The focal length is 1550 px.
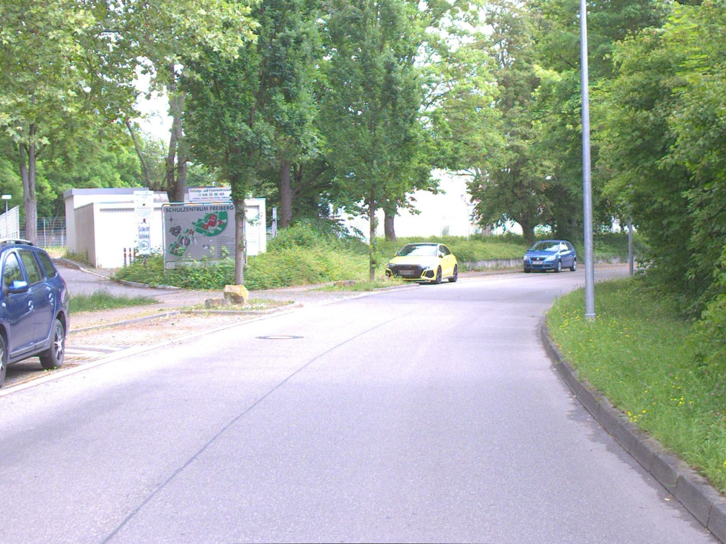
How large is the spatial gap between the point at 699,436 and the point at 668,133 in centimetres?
1492

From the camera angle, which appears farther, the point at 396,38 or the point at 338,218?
the point at 338,218

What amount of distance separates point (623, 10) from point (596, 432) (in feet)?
95.0

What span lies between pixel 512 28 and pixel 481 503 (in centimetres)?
7220

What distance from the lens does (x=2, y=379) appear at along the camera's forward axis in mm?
15660

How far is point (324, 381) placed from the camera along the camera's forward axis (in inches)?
686

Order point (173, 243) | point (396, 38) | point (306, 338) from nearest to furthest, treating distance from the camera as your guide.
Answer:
point (306, 338) < point (396, 38) < point (173, 243)

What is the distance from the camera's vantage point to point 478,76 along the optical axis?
72028mm

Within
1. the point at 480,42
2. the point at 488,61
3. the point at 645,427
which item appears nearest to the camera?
the point at 645,427

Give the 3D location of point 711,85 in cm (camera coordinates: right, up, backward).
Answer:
(492, 261, -2199)

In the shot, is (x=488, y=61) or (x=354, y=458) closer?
(x=354, y=458)

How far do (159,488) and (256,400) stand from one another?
17.8ft

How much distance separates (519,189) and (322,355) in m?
57.9

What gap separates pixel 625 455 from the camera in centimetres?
1170

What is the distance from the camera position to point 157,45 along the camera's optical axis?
33.0 meters

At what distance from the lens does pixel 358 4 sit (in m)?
49.5

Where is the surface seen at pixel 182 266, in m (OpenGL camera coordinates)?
(-5.60, 0.16, -48.22)

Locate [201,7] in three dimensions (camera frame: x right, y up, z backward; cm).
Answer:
(-276, 451, -2655)

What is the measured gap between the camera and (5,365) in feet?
51.3

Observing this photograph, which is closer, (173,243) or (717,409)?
(717,409)

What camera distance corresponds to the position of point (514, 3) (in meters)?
78.3

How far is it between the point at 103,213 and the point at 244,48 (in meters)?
30.6

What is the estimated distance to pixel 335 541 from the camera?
817 cm
